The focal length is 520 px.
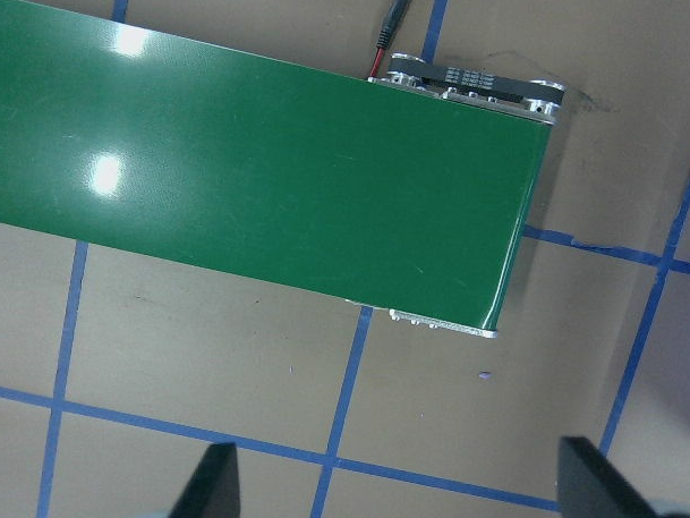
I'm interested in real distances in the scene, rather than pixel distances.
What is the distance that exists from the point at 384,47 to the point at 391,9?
2.8 centimetres

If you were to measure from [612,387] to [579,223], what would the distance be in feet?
0.490

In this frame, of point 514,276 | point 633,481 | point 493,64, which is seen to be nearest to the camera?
point 493,64

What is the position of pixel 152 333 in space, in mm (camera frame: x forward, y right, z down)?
(455, -165, 64)

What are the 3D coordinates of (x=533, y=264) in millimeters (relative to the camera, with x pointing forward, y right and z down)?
(439, 159, 5)

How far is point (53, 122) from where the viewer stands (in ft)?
1.182

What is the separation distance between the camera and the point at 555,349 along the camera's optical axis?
45.0 cm

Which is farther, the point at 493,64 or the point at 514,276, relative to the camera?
the point at 514,276

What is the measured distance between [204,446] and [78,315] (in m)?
0.157

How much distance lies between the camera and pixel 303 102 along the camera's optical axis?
354 mm

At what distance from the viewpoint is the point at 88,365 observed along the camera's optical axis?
46.1 cm

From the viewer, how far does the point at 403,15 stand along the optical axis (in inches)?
16.06

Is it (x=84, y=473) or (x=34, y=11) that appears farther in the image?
(x=84, y=473)

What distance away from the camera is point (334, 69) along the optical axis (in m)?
0.416

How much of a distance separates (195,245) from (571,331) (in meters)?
0.319

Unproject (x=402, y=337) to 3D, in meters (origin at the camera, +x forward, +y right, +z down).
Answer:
(0.451, 0.050, 0.067)

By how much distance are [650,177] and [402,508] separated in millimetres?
360

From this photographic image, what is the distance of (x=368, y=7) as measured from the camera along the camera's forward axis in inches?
16.05

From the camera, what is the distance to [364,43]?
41.2 cm

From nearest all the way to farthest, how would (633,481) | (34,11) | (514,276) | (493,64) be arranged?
1. (34,11)
2. (493,64)
3. (514,276)
4. (633,481)

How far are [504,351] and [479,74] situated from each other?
0.232 meters

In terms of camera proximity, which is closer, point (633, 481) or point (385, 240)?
point (385, 240)

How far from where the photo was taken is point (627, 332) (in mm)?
447
